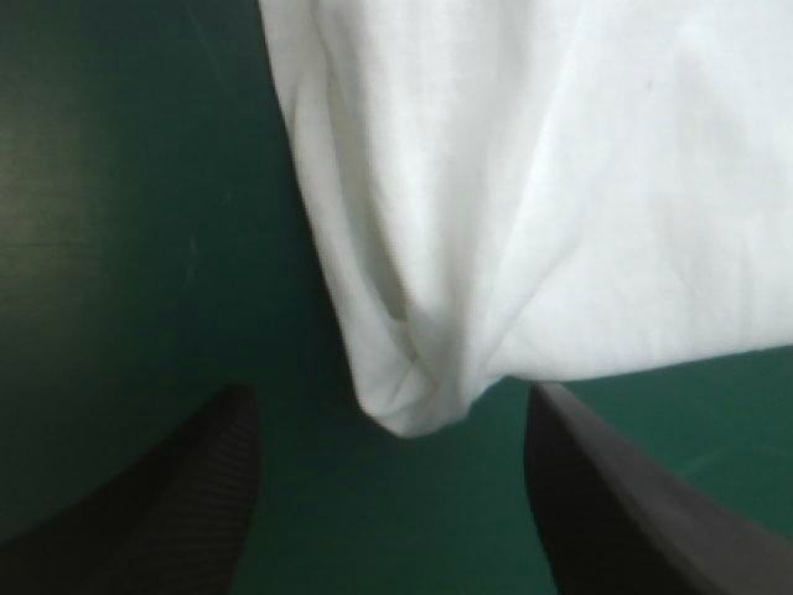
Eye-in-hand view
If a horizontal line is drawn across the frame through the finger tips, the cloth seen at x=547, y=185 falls above it.
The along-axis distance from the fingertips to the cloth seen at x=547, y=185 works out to 1.4 cm.
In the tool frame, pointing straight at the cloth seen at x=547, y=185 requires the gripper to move up.
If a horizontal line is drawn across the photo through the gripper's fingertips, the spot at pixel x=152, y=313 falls above it.
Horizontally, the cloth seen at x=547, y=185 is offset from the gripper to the right.
